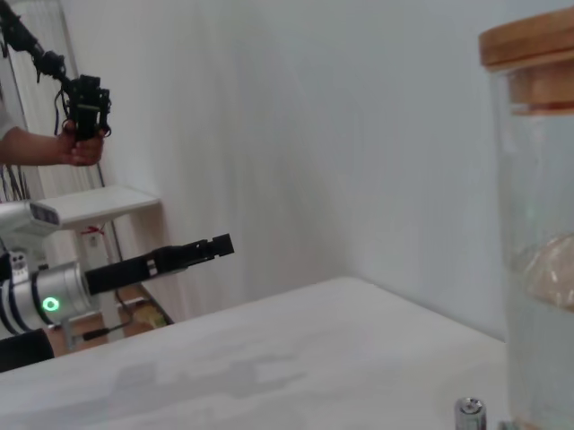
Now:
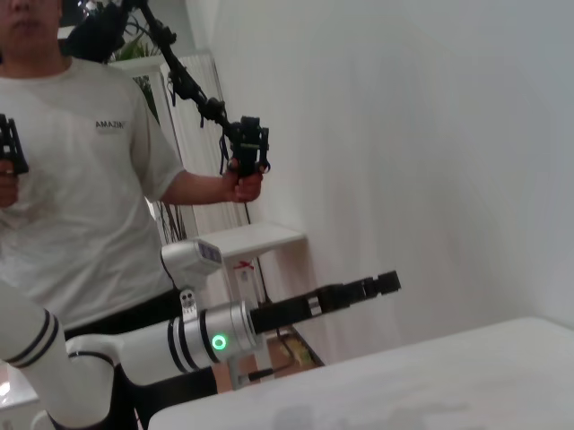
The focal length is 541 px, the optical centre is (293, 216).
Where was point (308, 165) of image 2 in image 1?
[161, 129]
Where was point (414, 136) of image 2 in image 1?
[258, 107]
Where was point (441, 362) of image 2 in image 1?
[268, 316]
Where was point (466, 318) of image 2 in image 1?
[301, 277]
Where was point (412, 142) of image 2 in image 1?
[256, 113]
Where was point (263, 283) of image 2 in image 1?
[118, 249]
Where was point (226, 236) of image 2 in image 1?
[74, 200]
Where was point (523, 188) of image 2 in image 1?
[344, 161]
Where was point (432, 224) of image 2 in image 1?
[273, 191]
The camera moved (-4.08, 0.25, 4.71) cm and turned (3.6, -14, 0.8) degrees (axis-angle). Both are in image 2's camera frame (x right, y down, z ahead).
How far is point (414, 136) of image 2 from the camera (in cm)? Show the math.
In image 1: (258, 107)
Lens distortion: small
Without the rotation = (258, 107) rotated by (-3.6, 14, -0.8) degrees = (390, 140)
Parallax in x = 390 - 414 = -24 px
Pixels from centre = 390 - 293 = 97 px
Depth = (focal length * move right - pixels from centre * move ahead) / parallax = (541 * (-4.08) - 97 * 4.71) / (-24) = (-2207.28 - 456.87) / (-24) = -2664.15 / (-24) = 111.0 cm
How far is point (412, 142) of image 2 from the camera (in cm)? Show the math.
In image 1: (256, 113)
Lens distortion: small
Without the rotation = (256, 113) rotated by (-3.6, 14, -0.8) degrees = (388, 147)
Parallax in x = 388 - 412 = -24 px
Pixels from centre = 388 - 293 = 95 px
Depth = (focal length * move right - pixels from centre * move ahead) / parallax = (541 * (-4.08) - 95 * 4.71) / (-24) = (-2207.28 - 447.45) / (-24) = -2654.73 / (-24) = 110.6 cm
